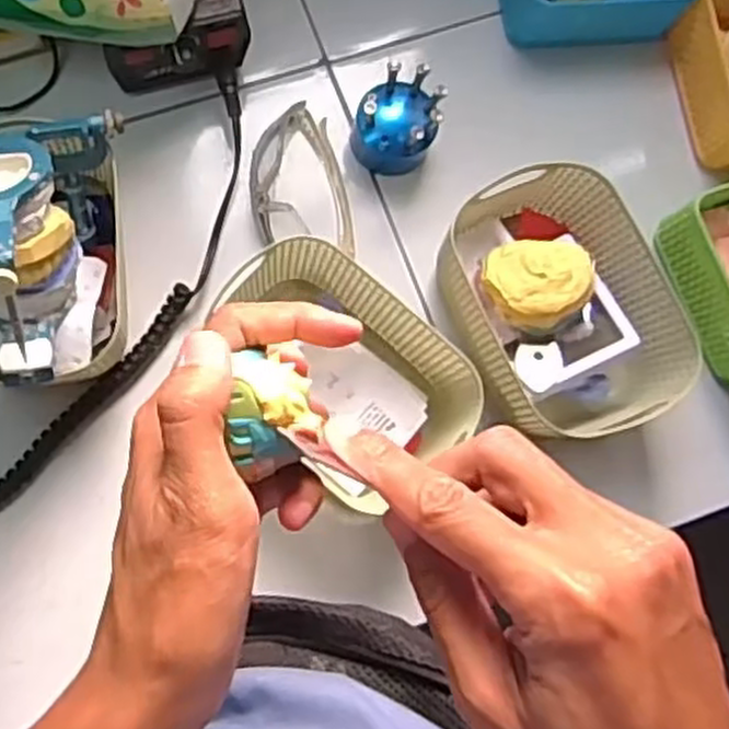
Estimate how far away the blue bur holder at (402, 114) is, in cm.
63.4
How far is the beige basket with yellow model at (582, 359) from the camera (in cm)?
58.2
